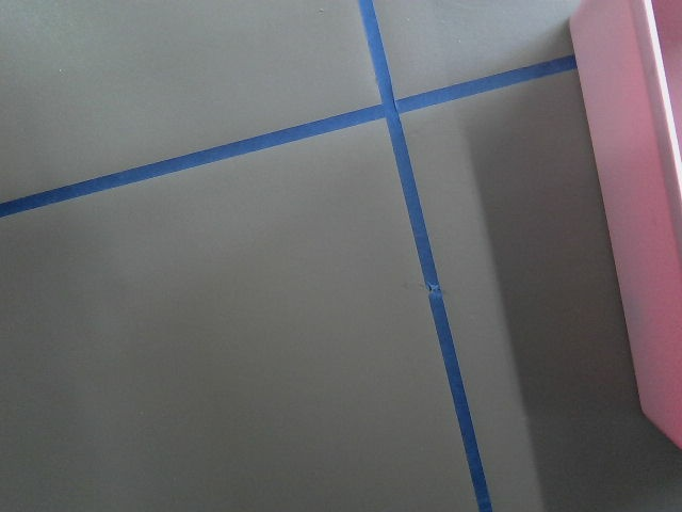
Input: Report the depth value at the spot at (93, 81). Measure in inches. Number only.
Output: 14.2
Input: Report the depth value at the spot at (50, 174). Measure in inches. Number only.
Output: 14.4
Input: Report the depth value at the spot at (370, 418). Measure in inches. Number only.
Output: 14.7
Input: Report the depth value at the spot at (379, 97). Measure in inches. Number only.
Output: 14.0
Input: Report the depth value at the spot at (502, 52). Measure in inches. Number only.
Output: 13.8
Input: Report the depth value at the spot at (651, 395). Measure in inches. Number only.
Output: 13.4
